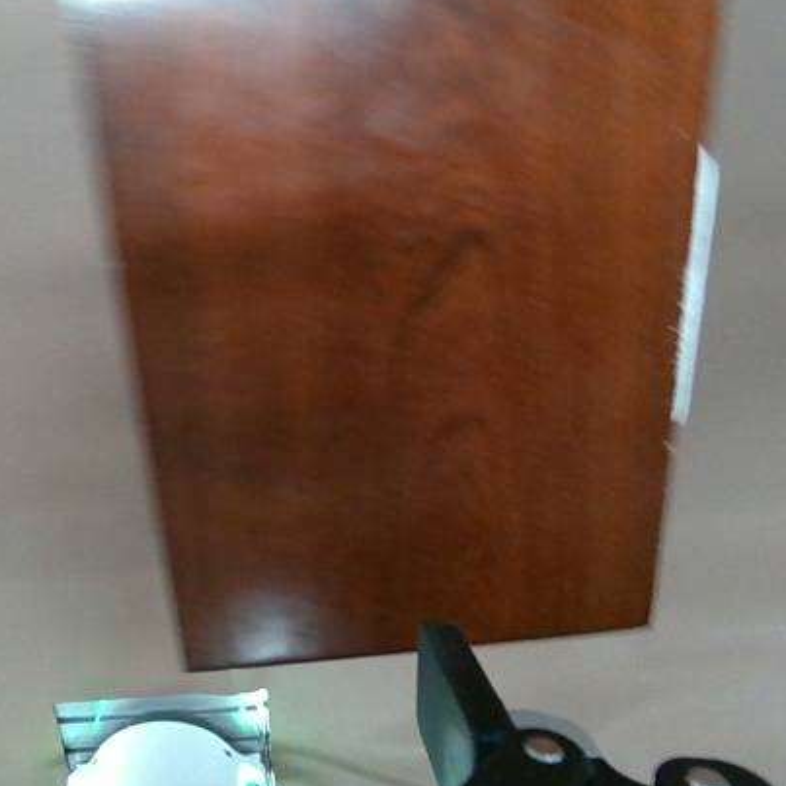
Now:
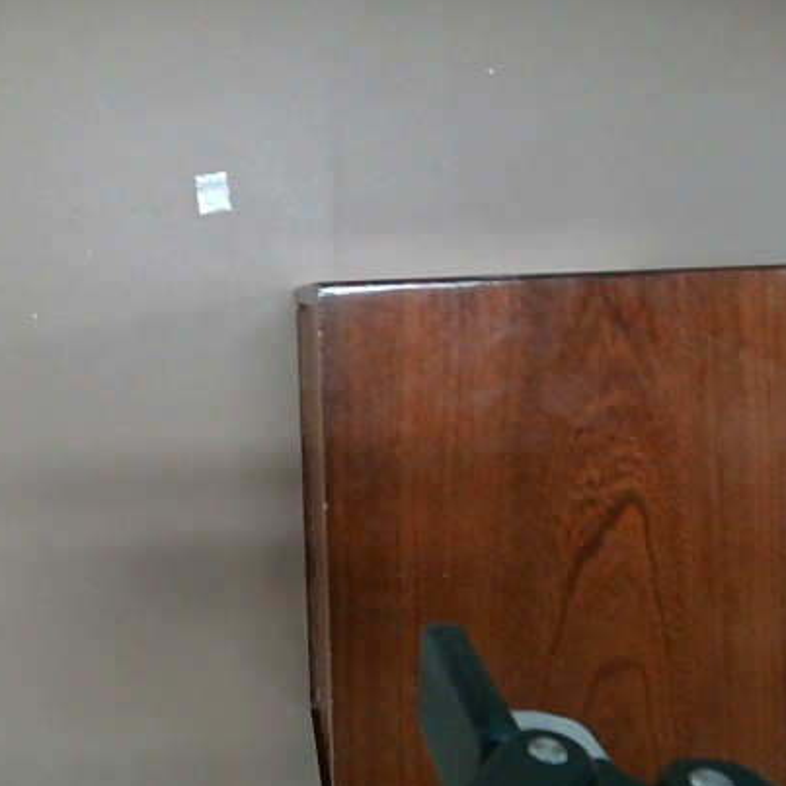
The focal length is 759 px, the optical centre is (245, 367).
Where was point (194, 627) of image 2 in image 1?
[70, 406]
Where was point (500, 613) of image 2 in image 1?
[324, 372]
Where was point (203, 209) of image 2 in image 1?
out of view
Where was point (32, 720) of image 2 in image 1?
out of view
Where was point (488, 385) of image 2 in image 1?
[293, 103]
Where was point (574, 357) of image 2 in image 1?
[399, 61]
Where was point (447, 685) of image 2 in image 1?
on the gripper
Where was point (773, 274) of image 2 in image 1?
out of view
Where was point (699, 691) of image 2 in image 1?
[545, 442]
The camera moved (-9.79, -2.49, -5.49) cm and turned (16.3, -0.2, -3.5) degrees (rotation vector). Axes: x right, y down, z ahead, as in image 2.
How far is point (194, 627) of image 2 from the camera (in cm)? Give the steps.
In image 1: (70, 406)
Lens distortion: small
Corrected for the turn = (70, 406) rotated by (-16.3, 0.2, 3.5) degrees = (54, 620)
Shift in x = 54 − 194 = -140 px
Pixels from centre = 54 − 245 = -191 px
Depth = (focal length × move right − pixels from centre × move ahead) ÷ shift = (759 × (-9.79) − (-191) × (-5.49)) ÷ (-140) = (-7430.61 − 1048.59) ÷ (-140) = -8479.2 ÷ (-140) = 60.6 cm
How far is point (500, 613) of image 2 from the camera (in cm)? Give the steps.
In image 1: (324, 372)
Lens distortion: small
Corrected for the turn = (324, 372) rotated by (-16.3, 0.2, 3.5) degrees = (323, 600)
Shift in x = 323 − 500 = -177 px
Pixels from centre = 323 − 245 = 78 px
Depth = (focal length × move right − pixels from centre × move ahead) ÷ shift = (759 × (-9.79) − 78 × (-5.49)) ÷ (-177) = (-7430.61 − (-428.22)) ÷ (-177) = -7002.39 ÷ (-177) = 39.6 cm
